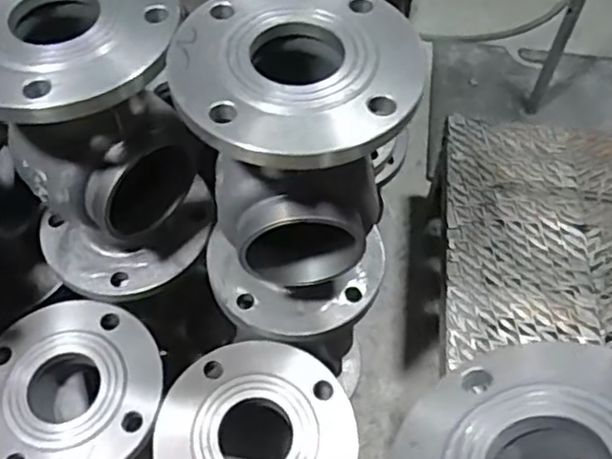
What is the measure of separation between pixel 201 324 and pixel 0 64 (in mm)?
539

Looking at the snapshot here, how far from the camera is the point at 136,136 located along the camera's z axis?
0.536m

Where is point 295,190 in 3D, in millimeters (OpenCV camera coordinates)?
(-8, -29, 491)

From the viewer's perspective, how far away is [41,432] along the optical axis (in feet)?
1.919

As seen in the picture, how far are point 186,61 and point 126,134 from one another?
0.111m

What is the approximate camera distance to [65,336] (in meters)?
0.624

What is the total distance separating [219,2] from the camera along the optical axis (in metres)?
0.481

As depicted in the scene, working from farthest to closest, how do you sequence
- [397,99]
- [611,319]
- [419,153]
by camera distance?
[419,153] > [611,319] > [397,99]

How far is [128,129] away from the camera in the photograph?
0.527 m

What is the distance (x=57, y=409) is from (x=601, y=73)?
1.082m

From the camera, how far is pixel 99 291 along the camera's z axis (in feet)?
2.130

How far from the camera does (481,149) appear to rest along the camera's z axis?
2.875 feet

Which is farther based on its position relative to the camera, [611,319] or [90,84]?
[611,319]

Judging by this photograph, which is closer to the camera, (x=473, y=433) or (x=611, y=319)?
(x=473, y=433)

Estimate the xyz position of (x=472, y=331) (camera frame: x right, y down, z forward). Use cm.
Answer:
(18.1, 11.1, 73.3)

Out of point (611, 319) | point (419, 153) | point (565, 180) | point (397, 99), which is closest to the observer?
point (397, 99)

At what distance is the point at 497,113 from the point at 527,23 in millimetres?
246

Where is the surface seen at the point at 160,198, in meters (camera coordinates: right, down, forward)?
(-0.129, -0.027, 0.582)

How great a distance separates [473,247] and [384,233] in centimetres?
25.1

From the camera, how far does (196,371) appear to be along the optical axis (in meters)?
0.619

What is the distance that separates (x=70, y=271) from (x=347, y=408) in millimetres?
298

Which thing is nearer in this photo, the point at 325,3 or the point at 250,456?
the point at 325,3

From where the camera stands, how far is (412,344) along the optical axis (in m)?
0.944
